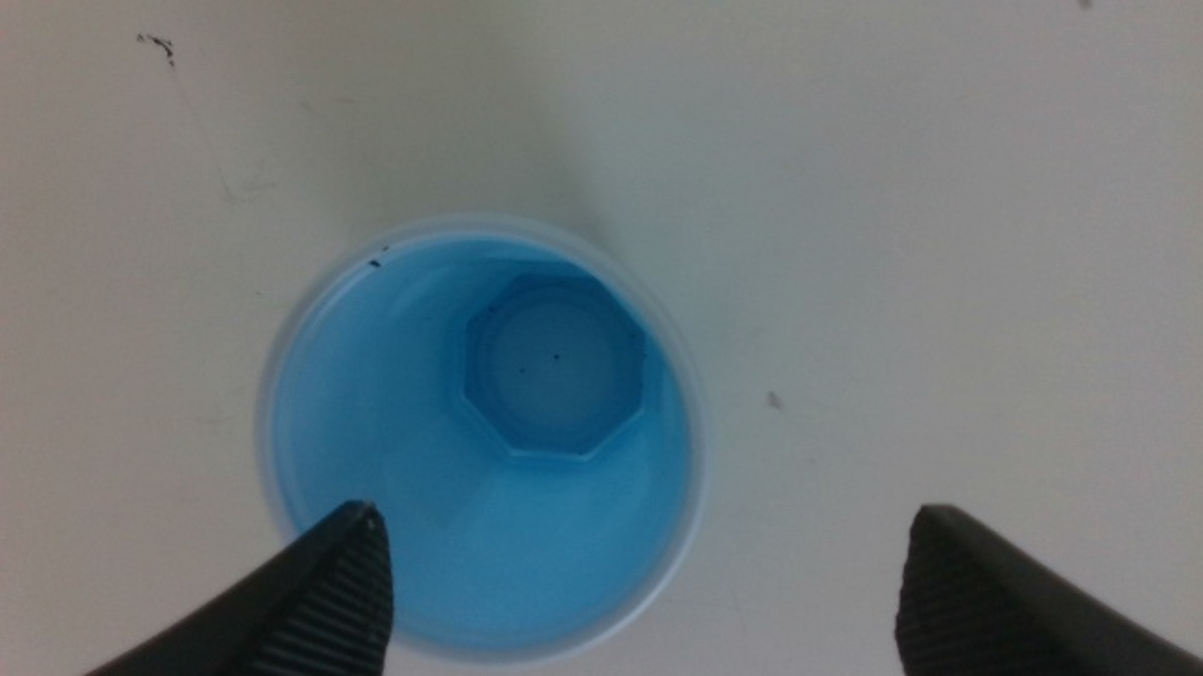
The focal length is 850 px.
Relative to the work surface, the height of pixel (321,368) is 2.5 in.
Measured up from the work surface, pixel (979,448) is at 0.0 in.
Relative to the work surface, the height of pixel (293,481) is 2.9 in.
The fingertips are 3.6 in off the work surface.
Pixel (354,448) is 2.2 in above the work surface.
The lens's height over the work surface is 8.1 in.
